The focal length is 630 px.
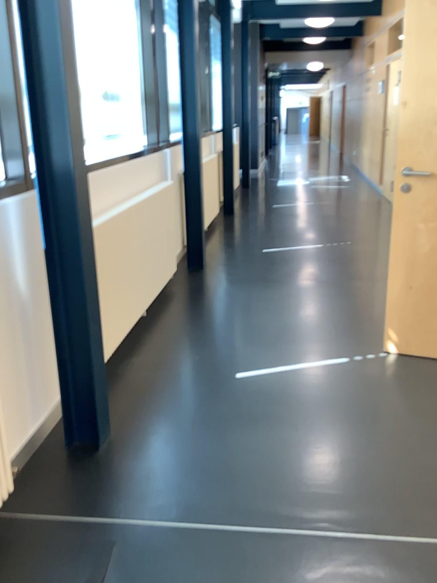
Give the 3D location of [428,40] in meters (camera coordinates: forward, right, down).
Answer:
(3.17, 1.05, -1.24)

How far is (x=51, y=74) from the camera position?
230cm

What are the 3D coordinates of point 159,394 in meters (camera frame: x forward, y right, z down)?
(3.27, -0.31, 0.54)

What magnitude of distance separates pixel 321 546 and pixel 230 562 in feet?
1.00

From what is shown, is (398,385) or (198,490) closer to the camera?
(198,490)

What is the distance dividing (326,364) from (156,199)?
6.17 ft

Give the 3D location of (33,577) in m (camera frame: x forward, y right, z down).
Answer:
(1.94, -0.58, 0.89)

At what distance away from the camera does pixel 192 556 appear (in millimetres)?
2032

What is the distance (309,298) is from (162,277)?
112cm

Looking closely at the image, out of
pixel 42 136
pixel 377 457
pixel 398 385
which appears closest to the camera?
pixel 42 136

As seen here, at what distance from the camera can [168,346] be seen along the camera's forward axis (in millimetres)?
3907

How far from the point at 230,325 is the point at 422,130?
1.72 m

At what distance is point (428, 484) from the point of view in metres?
2.37

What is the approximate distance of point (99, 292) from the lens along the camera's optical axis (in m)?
3.26

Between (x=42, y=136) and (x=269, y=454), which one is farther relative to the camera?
(x=269, y=454)

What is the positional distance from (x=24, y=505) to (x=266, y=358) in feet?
5.75

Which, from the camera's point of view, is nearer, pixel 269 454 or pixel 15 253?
pixel 15 253

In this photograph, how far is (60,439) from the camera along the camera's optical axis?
2.76 metres

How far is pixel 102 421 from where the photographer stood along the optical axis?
269 cm

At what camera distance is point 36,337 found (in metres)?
2.59

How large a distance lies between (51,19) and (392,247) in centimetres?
212

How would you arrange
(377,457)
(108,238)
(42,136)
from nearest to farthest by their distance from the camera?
(42,136) → (377,457) → (108,238)

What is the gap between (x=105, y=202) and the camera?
3.58 metres
